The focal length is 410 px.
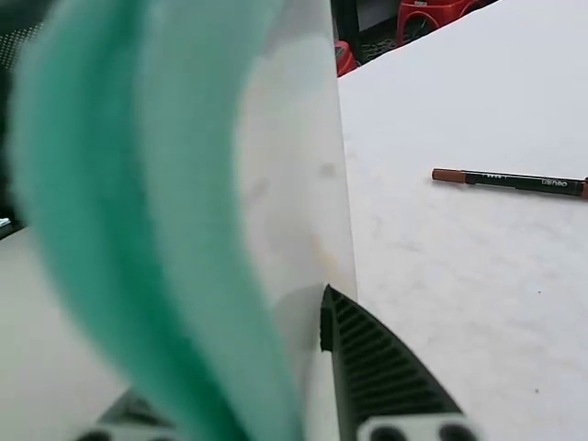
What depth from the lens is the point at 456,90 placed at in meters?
0.432

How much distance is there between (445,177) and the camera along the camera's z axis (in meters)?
0.332

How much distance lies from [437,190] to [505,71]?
0.667 feet

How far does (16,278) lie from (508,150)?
441 millimetres

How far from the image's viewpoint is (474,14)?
568 mm

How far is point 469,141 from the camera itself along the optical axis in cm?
36.3

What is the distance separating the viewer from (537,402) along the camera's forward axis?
0.199 m

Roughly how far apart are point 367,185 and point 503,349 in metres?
0.173

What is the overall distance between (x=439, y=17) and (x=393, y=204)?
4.828 ft

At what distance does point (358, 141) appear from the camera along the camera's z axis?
40.8 centimetres

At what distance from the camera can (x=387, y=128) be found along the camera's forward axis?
413mm

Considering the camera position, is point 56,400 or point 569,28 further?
point 569,28

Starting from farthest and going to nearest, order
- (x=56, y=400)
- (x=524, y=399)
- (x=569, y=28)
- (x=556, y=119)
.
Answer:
(x=569, y=28), (x=556, y=119), (x=56, y=400), (x=524, y=399)

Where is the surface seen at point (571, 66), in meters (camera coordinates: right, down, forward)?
(0.274, -0.153, 0.411)

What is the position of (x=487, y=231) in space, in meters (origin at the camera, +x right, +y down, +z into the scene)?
(0.131, 0.008, 0.285)

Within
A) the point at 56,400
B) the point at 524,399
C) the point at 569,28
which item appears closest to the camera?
the point at 524,399

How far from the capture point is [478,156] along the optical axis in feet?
1.133

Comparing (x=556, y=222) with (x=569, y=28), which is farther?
(x=569, y=28)

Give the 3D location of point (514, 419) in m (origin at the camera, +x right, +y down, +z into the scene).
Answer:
(0.104, 0.094, 0.196)

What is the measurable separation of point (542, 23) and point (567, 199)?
1.055 feet

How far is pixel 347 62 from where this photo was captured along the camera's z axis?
4.875 feet

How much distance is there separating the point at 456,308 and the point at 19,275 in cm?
36.9
